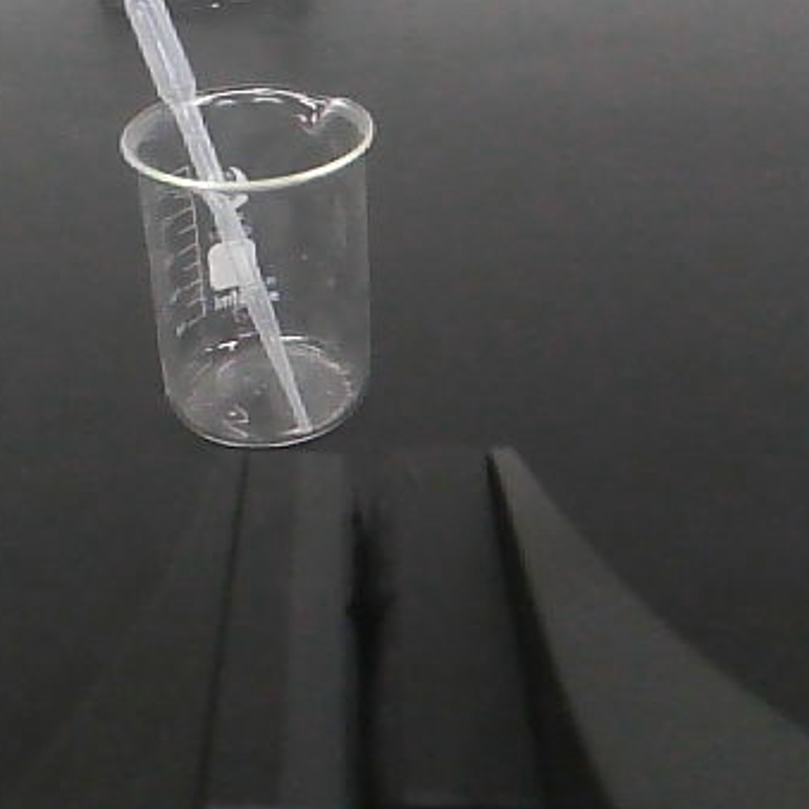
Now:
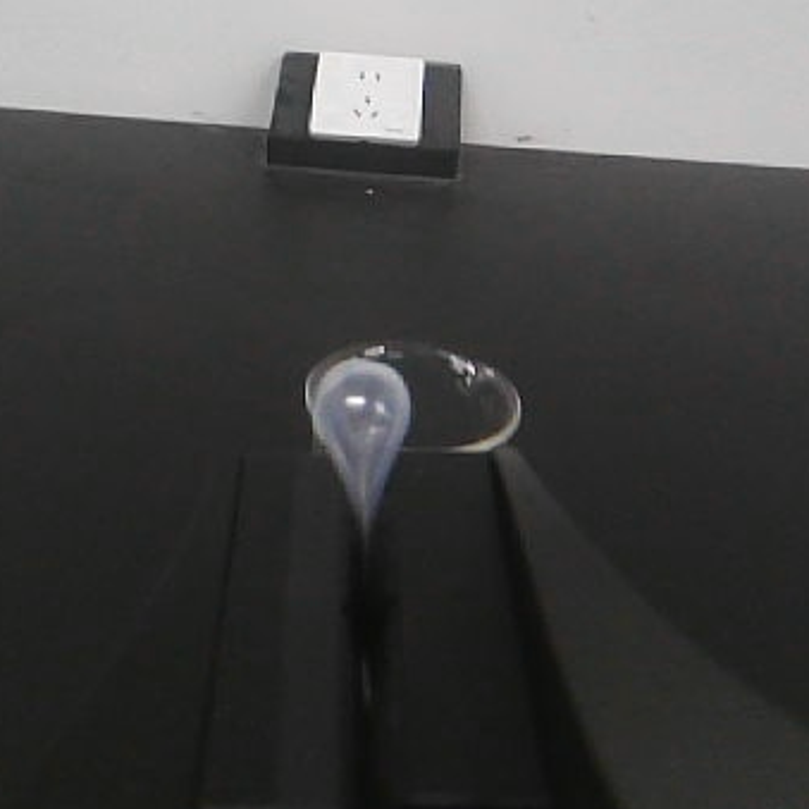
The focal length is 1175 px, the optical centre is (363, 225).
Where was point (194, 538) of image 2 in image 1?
on the gripper
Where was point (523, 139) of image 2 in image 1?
out of view
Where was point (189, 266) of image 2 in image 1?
[19, 98]
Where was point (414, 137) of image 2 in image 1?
out of view
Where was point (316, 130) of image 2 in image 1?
out of view
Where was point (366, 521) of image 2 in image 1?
on the gripper
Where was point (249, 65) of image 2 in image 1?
out of view
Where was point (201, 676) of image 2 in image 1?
on the gripper
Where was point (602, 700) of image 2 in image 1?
on the gripper
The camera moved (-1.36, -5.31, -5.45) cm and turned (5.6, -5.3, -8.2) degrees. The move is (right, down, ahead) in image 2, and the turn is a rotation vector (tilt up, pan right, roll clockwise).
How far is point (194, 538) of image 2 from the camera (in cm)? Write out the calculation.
Match in image 1: it moves with the camera, so can't triangulate
Depth ≈ 10.2 cm
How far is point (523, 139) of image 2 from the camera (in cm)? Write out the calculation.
Match in image 1: out of view, so can't triangulate
Depth ≈ 98.3 cm
